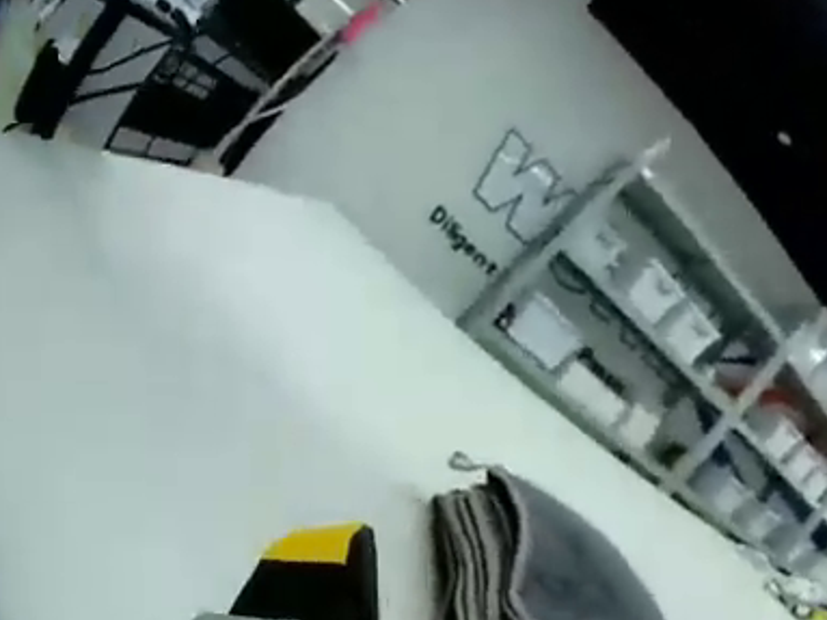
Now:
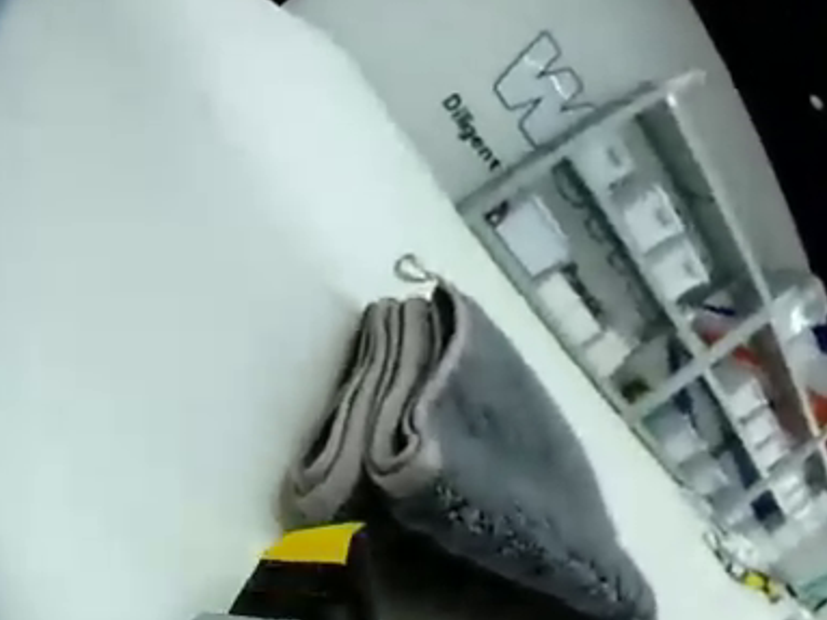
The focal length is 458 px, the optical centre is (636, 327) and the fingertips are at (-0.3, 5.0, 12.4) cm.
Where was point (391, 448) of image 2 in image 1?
out of view
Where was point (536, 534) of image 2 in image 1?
out of view
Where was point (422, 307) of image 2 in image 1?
[483, 496]
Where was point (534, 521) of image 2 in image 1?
out of view
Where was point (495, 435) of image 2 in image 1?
[573, 597]
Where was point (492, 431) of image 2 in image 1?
[569, 595]
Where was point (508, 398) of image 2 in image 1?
[575, 565]
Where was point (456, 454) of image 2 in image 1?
out of view
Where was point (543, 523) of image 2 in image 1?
out of view
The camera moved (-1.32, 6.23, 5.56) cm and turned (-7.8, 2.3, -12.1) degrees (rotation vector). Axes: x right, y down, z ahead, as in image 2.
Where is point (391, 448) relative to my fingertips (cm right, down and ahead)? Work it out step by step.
In image 1: out of view, so can't triangulate
Depth by eye ≈ 13.5 cm
Right of the camera ≈ -8.2 cm
Down from the camera ≈ 4.1 cm
Offset = (right, down, depth) - fingertips = (-8.2, 4.1, 13.5) - (-0.3, 5.0, 12.4) = (-7.9, -0.9, 1.1) cm
Between the fingers? no
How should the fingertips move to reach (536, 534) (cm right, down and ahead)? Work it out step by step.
In image 1: out of view, so can't triangulate
Depth by eye ≈ 14.0 cm
Right of the camera ≈ -3.3 cm
Down from the camera ≈ 6.9 cm
Offset = (right, down, depth) - fingertips = (-3.3, 6.9, 14.0) - (-0.3, 5.0, 12.4) = (-3.0, 1.9, 1.6) cm
Between the fingers? no
